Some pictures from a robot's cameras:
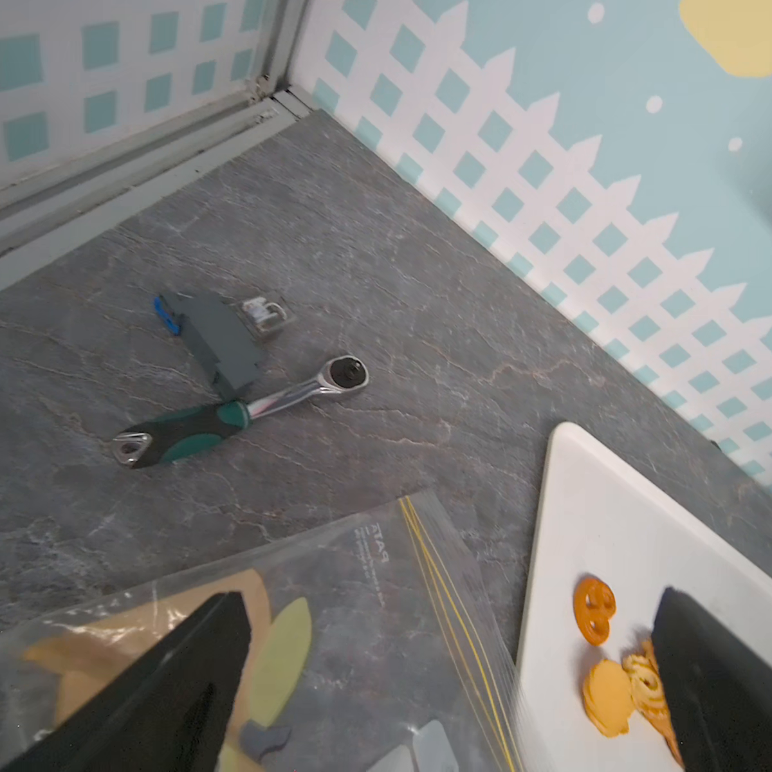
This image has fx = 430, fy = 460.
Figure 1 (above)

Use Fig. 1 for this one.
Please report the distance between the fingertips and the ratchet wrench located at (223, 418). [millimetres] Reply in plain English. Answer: Distance from the fingertips to the ratchet wrench located at (223, 418): 192 mm.
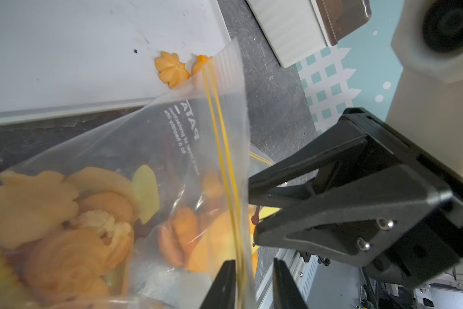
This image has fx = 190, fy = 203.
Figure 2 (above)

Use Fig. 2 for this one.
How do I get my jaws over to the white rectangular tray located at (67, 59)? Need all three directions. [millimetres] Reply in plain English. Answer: In the end effector's own frame, reaching the white rectangular tray located at (67, 59) takes a move of 149 mm to the left, 90 mm up and 109 mm forward.
